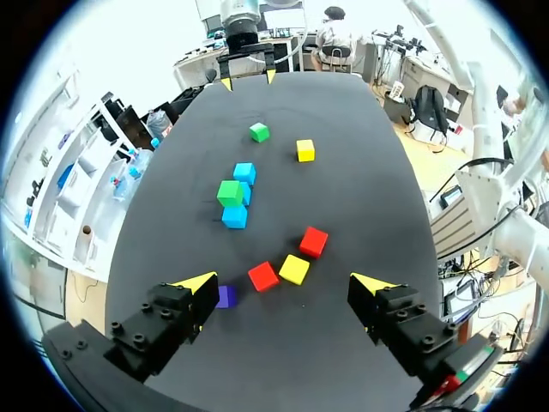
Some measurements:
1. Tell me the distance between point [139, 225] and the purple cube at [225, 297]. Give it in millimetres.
284 mm.
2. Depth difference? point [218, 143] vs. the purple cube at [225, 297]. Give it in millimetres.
191 mm.
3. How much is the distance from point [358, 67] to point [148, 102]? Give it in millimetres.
3149 mm.
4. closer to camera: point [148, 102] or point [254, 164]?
Point [254, 164].
